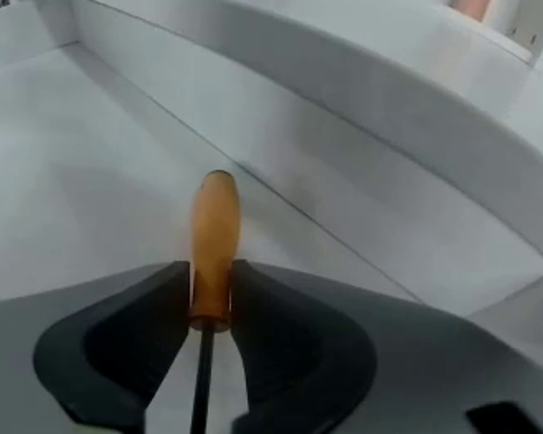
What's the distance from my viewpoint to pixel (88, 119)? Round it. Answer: 17 centimetres
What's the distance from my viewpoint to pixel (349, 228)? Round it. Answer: 17 centimetres
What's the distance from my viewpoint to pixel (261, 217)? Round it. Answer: 17 centimetres
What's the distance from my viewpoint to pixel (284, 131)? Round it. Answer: 14 centimetres
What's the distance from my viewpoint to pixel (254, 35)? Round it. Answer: 5 centimetres
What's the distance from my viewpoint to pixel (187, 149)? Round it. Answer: 19 centimetres
